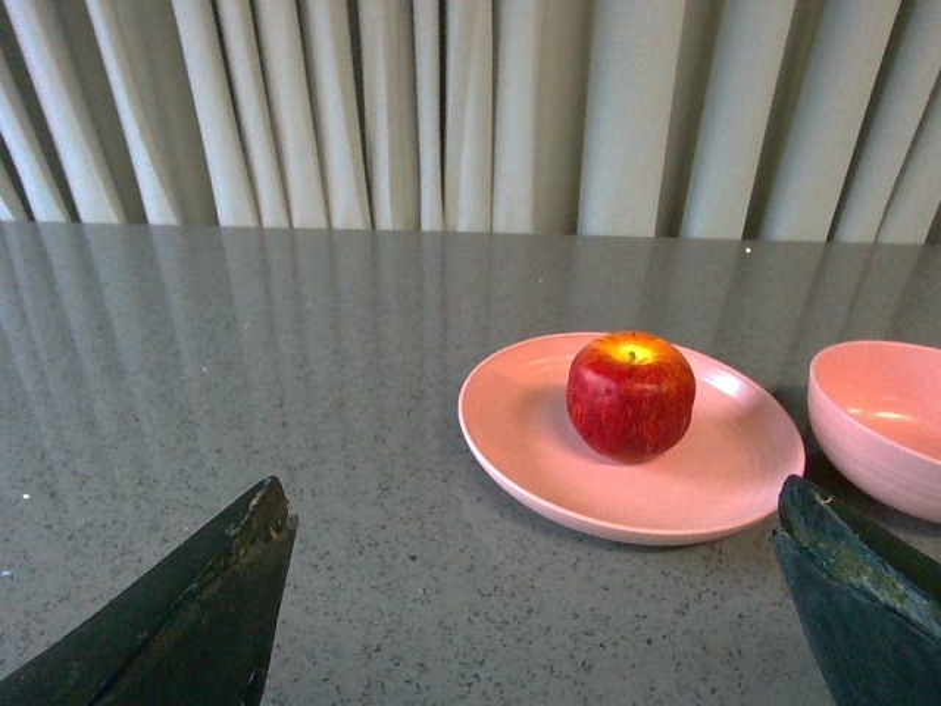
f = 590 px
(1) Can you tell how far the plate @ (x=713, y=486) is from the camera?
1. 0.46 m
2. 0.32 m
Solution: 2
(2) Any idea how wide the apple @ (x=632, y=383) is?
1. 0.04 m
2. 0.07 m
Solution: 2
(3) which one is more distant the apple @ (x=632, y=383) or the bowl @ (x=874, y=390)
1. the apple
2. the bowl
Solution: 2
